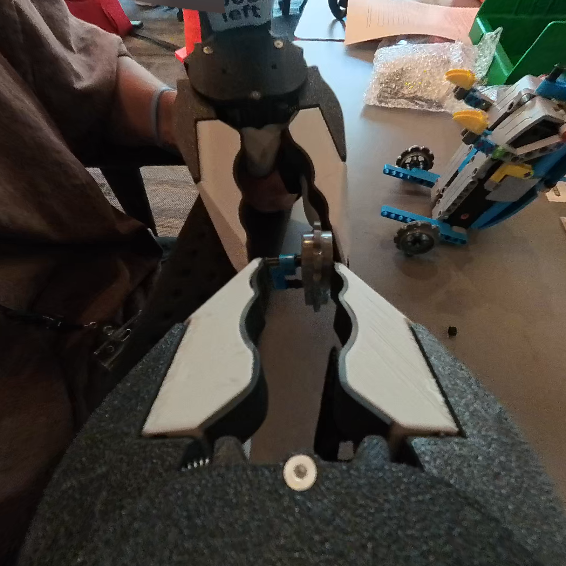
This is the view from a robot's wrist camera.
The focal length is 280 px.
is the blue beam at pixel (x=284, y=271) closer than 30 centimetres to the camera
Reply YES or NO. YES
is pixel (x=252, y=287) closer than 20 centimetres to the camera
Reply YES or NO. YES
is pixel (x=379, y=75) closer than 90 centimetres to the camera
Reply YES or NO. YES
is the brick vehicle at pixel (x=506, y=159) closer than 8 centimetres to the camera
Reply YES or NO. NO
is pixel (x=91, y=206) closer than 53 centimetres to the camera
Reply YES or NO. YES
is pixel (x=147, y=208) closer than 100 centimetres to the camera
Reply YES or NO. YES
